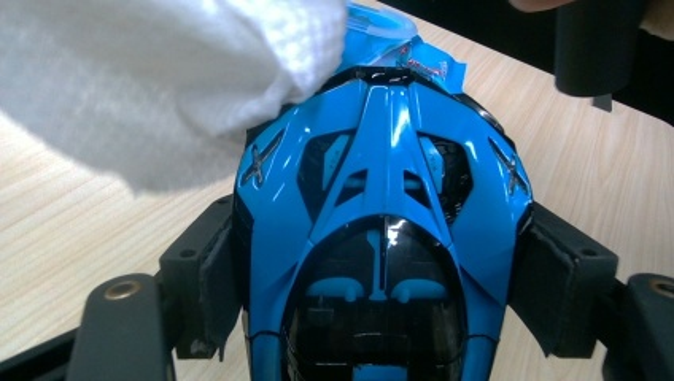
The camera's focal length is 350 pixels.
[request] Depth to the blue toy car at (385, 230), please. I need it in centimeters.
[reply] Roughly 6.8 cm.
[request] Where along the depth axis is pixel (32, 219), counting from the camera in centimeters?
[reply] 20.4 cm or so.
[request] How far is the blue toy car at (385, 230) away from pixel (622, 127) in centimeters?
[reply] ~44.4 cm
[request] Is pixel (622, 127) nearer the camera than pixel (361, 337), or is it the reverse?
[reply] That would be pixel (361, 337).
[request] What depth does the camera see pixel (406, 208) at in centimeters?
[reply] 6.8 cm, roughly.
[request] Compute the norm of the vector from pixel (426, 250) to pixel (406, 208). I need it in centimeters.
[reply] About 0.9 cm apart.
